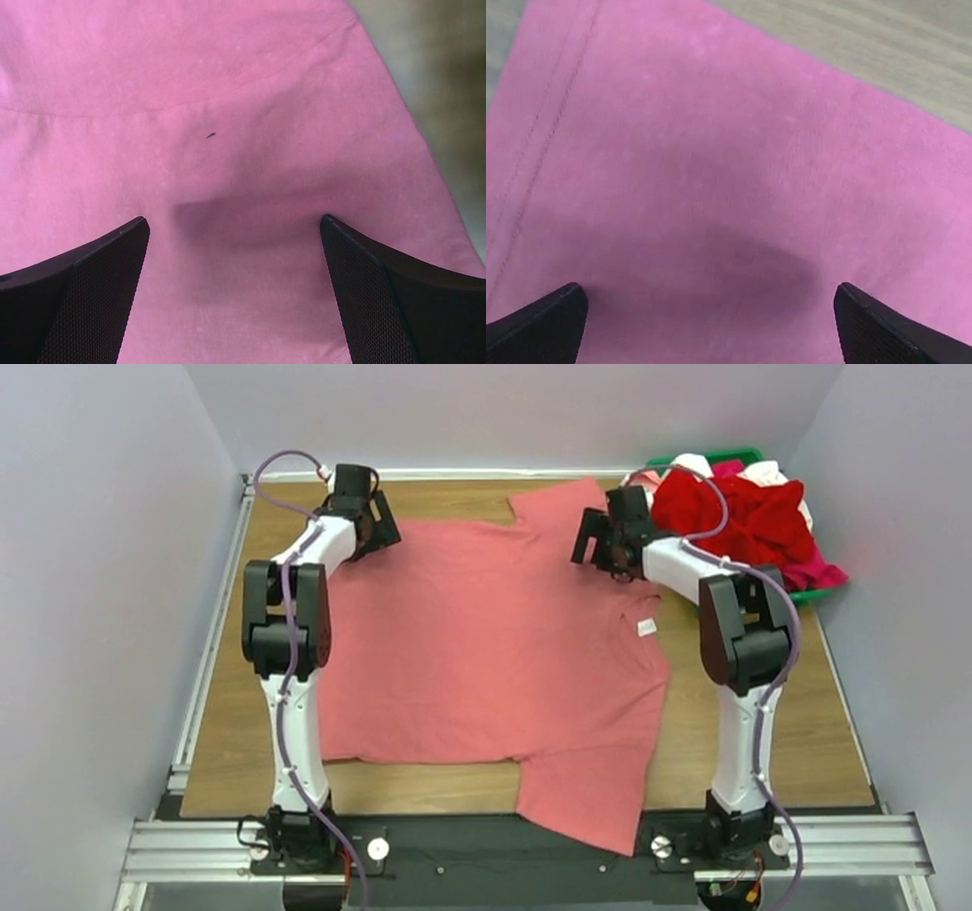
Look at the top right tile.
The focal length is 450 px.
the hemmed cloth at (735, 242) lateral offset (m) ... 0.01 to the right
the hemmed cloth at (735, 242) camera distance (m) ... 0.15
